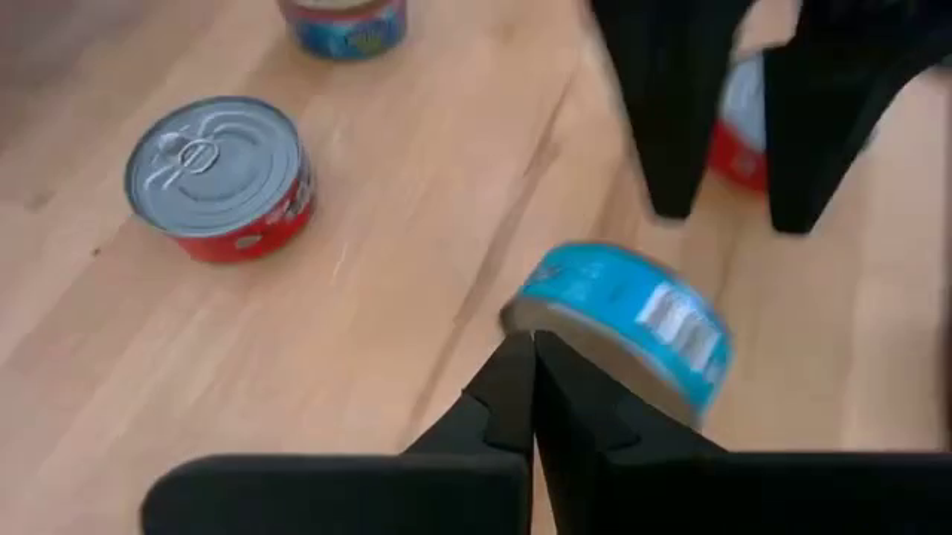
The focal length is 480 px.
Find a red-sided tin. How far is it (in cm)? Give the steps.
Position in the image: (219, 185)
Edges: (140, 215), (302, 148)
Apparent size = √((302 - 140)² + (215 - 148)²) = 175 px
Actual size ≈ 8.1 cm
Depth = focal length · actual size / apparent size = 480 · 8.1 / 175 = 22.2 cm
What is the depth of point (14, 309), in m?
0.234
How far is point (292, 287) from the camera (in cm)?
24.4
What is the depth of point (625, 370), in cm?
15.3
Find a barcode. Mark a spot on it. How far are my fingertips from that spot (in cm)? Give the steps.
Where the fingertips would meet: at (524, 356), depth ≈ 11.0 cm
Barcode: at (670, 317), depth ≈ 15.3 cm
Ahead = object depth - fingertip depth = 15.3 - 11.0 = 4.3 cm
Right of the fingertips ≈ 5.1 cm
Down from the fingertips ≈ -0.5 cm
Total distance = √(ahead² + right² + down²) = √(4.3² + 5.1² + (-0.5)²) = 6.7 cm
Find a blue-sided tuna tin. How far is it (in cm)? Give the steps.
Position in the image: (600, 296)
Edges: (532, 272), (725, 372)
Apparent size = √((725 - 532)² + (372 - 272)²) = 217 px
Actual size ≈ 7.3 cm
Depth = focal length · actual size / apparent size = 480 · 7.3 / 217 = 16.1 cm
